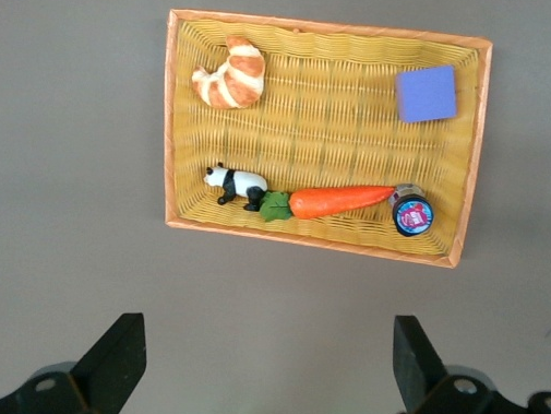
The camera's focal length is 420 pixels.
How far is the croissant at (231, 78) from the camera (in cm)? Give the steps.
True size ~ 9.7 cm
Opposite edges: (207, 104), (259, 50)
Size in pixels = sqrt((259 - 207)**2 + (104 - 50)**2) = 75 px
Depth = focal length * true size / size in pixels = 420 * 9.7 / 75 = 54.3 cm
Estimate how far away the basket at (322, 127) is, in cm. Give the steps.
True size ~ 39.9 cm
Opposite edges: (165, 119), (479, 154)
Size in pixels = sqrt((479 - 165)**2 + (154 - 119)**2) = 316 px
Depth = focal length * true size / size in pixels = 420 * 39.9 / 316 = 53.0 cm
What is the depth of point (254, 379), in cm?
67.9
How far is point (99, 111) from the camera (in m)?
0.63
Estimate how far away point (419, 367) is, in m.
0.12
